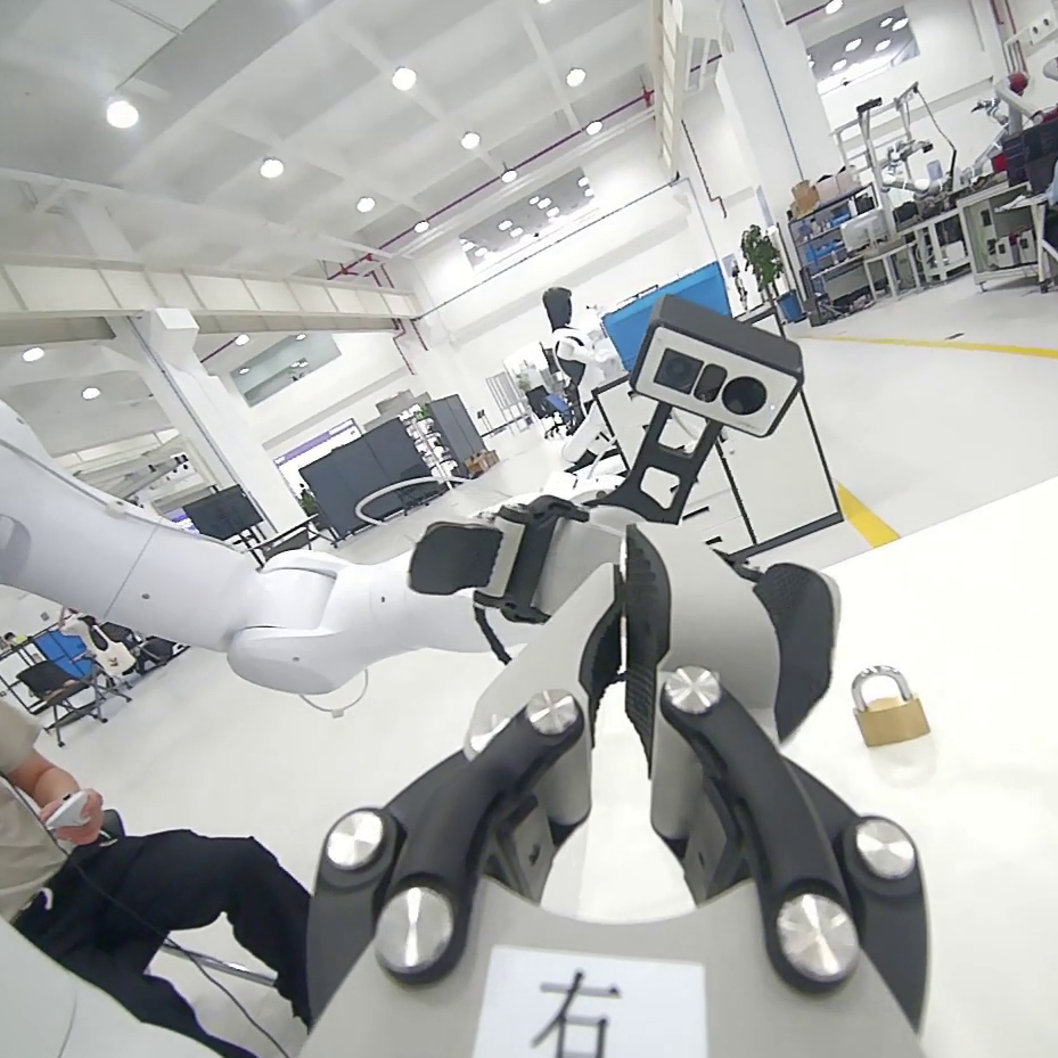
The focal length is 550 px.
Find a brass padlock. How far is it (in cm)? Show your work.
Position in the image: (887, 720)
Edges: (854, 715), (915, 695)
Apparent size = sqrt((915 - 854)^2 + (715 - 695)^2) = 64 px
Physical size: about 4.3 cm
Distance = focal length * physical size / apparent size = 550 * 4.3 / 64 = 37.0 cm
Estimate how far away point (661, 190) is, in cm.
630.1
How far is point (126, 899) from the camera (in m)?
0.946
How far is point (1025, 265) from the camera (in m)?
4.141
